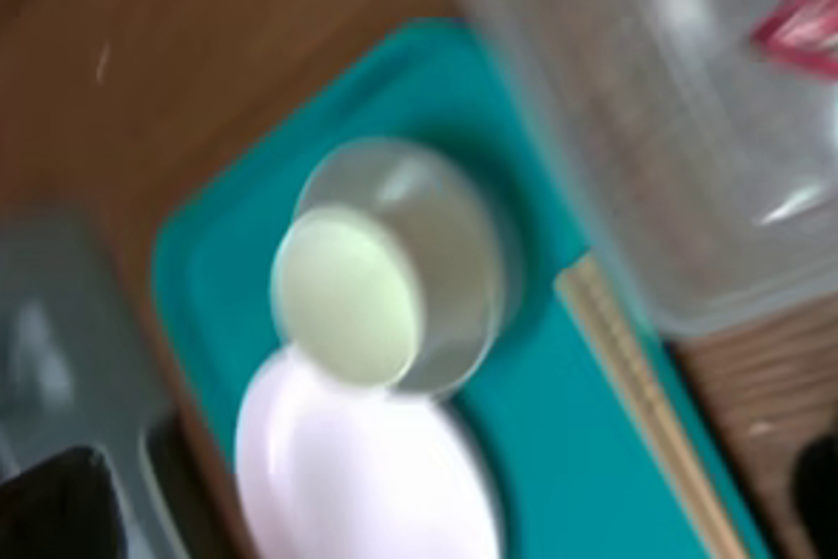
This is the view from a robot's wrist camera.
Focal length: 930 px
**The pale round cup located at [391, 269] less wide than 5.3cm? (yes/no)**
no

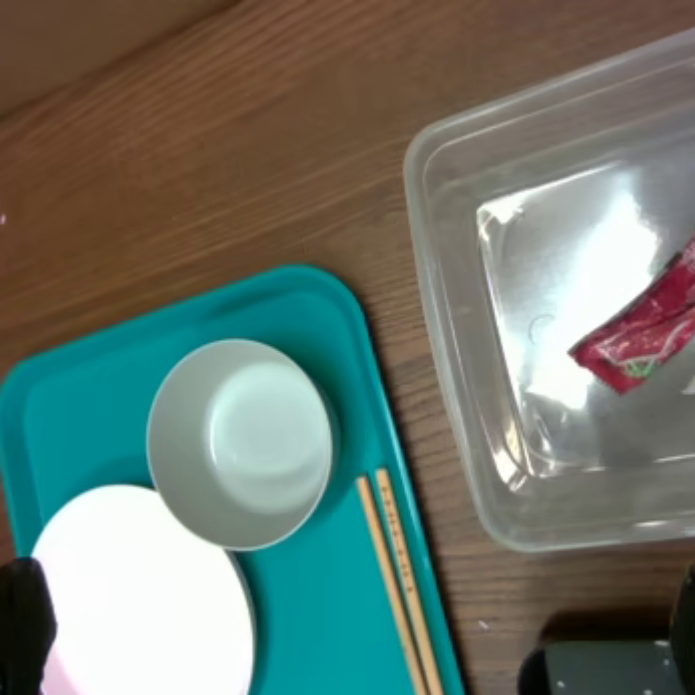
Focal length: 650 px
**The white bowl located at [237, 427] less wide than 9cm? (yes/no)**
no

